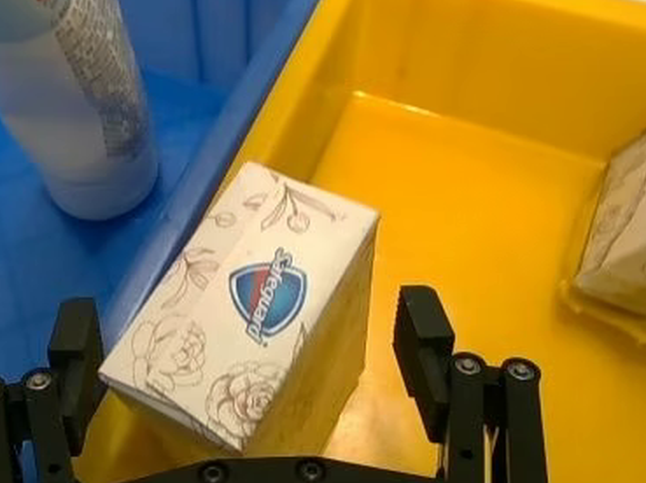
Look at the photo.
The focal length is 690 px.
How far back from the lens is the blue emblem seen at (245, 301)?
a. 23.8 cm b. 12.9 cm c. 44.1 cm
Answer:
b
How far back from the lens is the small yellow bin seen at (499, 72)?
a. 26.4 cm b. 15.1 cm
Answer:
a
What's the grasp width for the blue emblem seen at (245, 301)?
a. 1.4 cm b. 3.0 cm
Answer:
a
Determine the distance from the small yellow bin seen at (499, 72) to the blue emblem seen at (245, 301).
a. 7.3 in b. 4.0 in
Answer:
a
